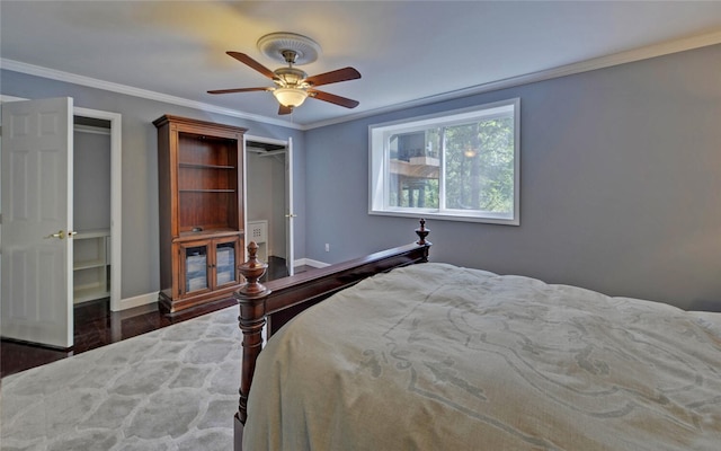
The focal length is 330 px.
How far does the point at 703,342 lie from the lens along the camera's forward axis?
3.96ft

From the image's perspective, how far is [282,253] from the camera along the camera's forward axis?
6141 millimetres

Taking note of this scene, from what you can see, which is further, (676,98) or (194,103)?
(194,103)

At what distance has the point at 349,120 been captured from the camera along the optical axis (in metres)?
4.77

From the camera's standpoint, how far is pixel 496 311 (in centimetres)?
145

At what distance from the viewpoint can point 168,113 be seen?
12.7 feet

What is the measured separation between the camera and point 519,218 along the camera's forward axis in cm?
331

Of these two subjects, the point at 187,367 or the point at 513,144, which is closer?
the point at 187,367

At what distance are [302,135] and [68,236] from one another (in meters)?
3.48

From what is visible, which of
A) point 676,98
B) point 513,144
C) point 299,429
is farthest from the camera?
point 513,144

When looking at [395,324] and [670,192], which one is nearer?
[395,324]

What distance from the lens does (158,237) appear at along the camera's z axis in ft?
12.5

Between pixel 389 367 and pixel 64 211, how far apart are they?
10.2 feet

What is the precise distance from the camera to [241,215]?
412cm

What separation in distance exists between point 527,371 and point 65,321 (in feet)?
11.1

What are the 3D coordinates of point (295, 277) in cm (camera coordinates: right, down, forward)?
(-31, 25, 157)

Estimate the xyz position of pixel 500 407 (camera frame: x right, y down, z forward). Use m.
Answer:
(0.36, 0.47, 0.83)

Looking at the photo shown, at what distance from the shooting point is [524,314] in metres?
1.43

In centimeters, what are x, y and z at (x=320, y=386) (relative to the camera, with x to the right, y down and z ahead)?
(-12, 49, 100)

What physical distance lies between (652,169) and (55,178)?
194 inches

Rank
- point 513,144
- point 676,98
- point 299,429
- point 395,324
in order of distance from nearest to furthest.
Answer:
point 299,429, point 395,324, point 676,98, point 513,144

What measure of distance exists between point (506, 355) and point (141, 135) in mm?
4170

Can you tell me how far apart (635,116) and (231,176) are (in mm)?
4321
